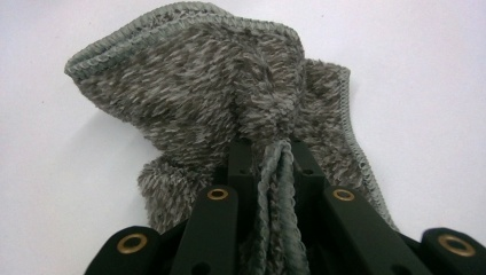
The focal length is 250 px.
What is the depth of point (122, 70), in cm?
8.9
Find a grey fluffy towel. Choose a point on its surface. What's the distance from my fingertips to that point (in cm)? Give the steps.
Where the fingertips would meet: pixel (264, 154), depth ≈ 11.4 cm
Grey fluffy towel: pixel (201, 73), depth ≈ 9.1 cm
Forward = object depth - fingertip depth = 9.1 - 11.4 = -2.3 cm
Right of the fingertips ≈ -2.5 cm
Down from the fingertips ≈ -3.1 cm
Distance = √(forward² + right² + down²) = √((-2.3)² + (-2.5)² + (-3.1)²) = 4.6 cm
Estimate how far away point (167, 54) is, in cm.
9.0
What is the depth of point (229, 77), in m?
0.093
